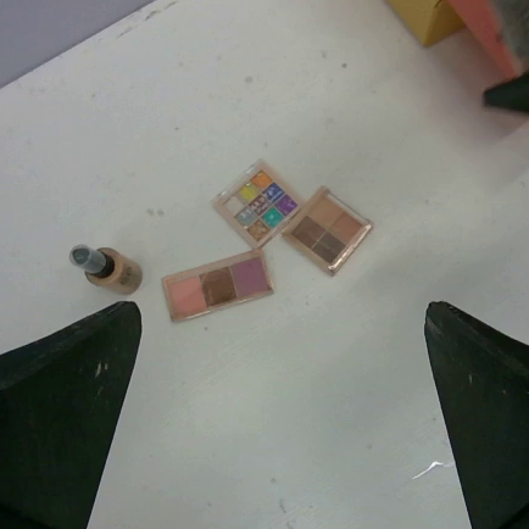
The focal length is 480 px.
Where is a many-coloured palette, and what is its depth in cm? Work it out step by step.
Pixel: (260, 202)
Edges: (233, 227), (283, 181)
Size in pixels = sqrt((283 - 233)**2 + (227 - 181)**2) = 68 px
Real size ~ 7.1 cm
Distance = focal length * real size / size in pixels = 480 * 7.1 / 68 = 50.1 cm
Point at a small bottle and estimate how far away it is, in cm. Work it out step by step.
Pixel: (107, 269)
Edges: (100, 285), (111, 249)
Size in pixels = sqrt((111 - 100)**2 + (285 - 249)**2) = 38 px
Real size ~ 3.4 cm
Distance = focal length * real size / size in pixels = 480 * 3.4 / 38 = 42.9 cm
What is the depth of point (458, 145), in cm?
50.2
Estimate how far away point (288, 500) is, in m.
0.426
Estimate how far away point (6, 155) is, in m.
0.522
